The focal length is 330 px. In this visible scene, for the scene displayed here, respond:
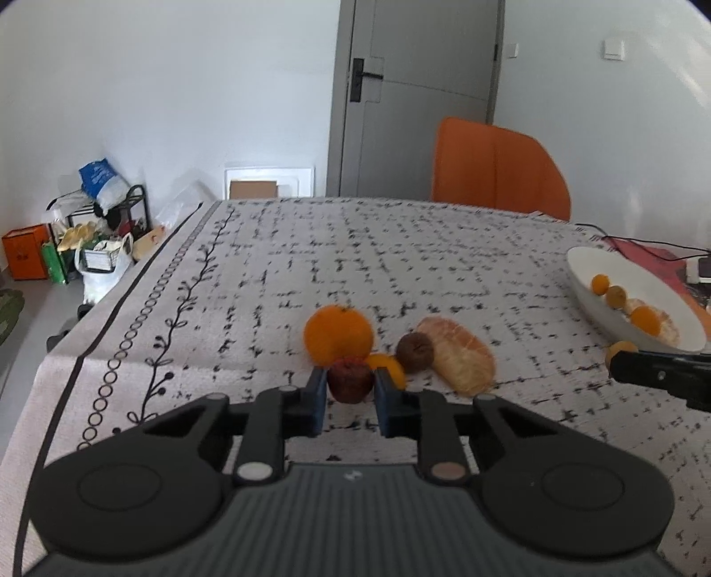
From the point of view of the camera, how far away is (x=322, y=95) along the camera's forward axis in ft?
4.620

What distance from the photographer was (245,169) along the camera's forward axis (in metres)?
1.545

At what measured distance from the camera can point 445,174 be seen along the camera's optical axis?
68.4 centimetres

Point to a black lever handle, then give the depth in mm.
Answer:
(357, 80), 1381 mm

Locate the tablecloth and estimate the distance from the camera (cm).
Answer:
[276,284], 27.5 cm

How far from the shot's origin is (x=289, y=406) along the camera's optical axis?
3.83 inches

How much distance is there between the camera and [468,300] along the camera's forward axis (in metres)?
0.281

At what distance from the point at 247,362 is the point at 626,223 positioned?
119.8 centimetres

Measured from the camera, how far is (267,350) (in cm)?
21.1

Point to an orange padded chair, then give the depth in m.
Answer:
[498, 169], 0.796 m

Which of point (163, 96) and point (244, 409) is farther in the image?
point (163, 96)

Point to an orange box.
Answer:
[25,251]

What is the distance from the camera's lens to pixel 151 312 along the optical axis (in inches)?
9.01

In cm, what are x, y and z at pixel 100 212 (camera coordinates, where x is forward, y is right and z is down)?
(133.3, -133.6, -44.3)

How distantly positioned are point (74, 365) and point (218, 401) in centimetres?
17.4

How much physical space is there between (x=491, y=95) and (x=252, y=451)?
198.6 centimetres

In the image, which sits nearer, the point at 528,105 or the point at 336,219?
the point at 336,219

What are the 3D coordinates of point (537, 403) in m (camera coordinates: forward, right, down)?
(0.187, 0.123, 0.071)

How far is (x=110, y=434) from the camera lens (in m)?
0.137

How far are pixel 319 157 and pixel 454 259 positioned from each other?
144.3cm

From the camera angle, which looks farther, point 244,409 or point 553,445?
point 244,409
